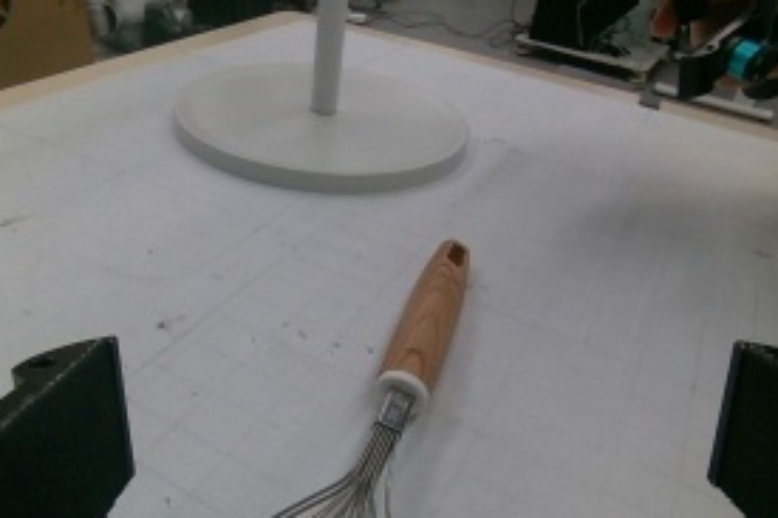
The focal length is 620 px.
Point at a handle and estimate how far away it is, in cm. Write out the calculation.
Pixel: (420, 343)
Opposite edges: (402, 313), (453, 330)
Size in pixels = sqrt((453 - 402)^2 + (330 - 313)^2) = 54 px
Actual size: about 2.2 cm
Depth = focal length * actual size / size in pixels = 620 * 2.2 / 54 = 25.3 cm
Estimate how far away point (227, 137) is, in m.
0.389
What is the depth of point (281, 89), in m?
0.466
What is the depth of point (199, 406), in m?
0.230
